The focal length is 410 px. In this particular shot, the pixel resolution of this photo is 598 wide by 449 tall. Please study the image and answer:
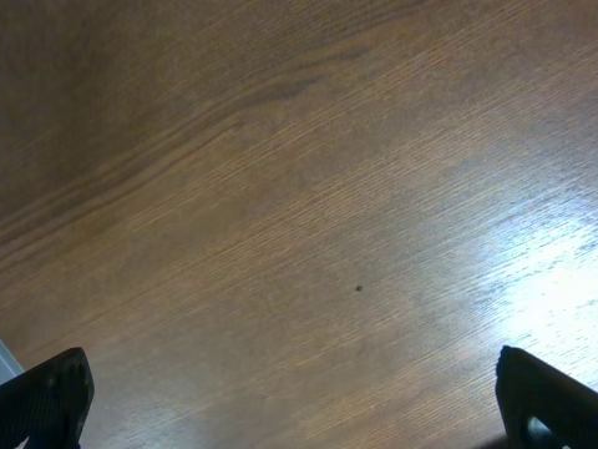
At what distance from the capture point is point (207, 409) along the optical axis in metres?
0.329

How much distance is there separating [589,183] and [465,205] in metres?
0.086

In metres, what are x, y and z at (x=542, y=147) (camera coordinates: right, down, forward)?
(0.170, -0.054, 0.286)

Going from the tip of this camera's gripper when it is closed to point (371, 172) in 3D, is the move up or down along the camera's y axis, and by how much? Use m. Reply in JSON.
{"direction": "up", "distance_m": 0.072}

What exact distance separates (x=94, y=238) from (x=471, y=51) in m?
0.306

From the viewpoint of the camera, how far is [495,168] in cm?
28.9

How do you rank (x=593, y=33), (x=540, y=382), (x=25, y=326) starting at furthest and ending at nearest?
(x=25, y=326) → (x=593, y=33) → (x=540, y=382)

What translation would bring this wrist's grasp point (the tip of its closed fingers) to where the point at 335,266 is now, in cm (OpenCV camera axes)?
(3.1, -0.3, 21.0)

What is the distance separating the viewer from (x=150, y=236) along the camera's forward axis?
0.305 m

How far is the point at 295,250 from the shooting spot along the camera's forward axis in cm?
30.4

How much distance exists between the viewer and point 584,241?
29.6 centimetres

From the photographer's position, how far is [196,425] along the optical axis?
332mm

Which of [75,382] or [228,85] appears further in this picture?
[228,85]

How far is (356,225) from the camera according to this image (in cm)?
29.9

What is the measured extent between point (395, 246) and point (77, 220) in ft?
0.795

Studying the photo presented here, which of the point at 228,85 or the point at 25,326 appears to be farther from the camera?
the point at 25,326

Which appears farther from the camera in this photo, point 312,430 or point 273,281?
point 312,430

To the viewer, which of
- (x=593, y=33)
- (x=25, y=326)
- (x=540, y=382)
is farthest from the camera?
(x=25, y=326)

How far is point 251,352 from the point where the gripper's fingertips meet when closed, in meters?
0.236

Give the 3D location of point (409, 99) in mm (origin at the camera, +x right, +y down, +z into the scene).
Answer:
(76, -87, 283)

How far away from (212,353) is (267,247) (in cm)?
9.8

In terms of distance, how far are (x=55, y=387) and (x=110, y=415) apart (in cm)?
30.1

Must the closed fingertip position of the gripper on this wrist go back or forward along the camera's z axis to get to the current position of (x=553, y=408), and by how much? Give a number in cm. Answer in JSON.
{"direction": "back", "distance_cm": 2.2}

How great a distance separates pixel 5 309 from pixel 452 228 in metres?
0.358

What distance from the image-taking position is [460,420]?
1.061ft

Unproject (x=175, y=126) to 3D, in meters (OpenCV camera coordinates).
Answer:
(-0.090, -0.071, 0.291)

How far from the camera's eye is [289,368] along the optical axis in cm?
32.0
